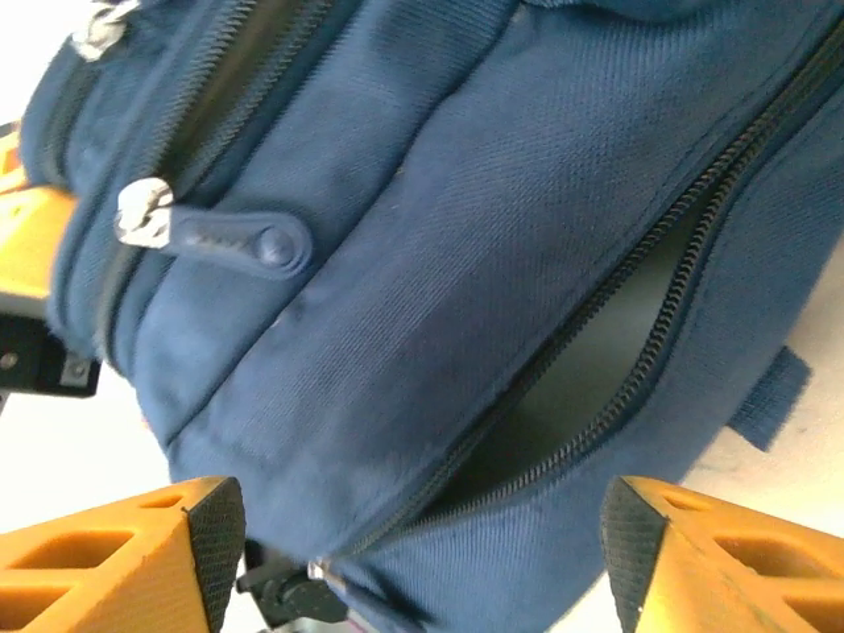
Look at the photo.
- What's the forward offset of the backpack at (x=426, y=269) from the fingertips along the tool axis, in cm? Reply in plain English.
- Only counting the approach direction, the backpack at (x=426, y=269) is forward of the fingertip plane by 3.2 cm.
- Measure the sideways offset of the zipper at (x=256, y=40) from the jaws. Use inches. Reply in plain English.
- I need to move sideways to line up with the zipper at (x=256, y=40), and the move is 1.4 in to the left.
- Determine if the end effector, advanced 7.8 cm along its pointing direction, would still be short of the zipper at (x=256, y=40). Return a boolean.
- false
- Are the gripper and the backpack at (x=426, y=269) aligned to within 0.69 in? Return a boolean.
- false
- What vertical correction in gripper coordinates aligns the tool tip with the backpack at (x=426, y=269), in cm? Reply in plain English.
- The gripper's vertical error to the backpack at (x=426, y=269), expressed in its own frame, is 3.5 cm up.
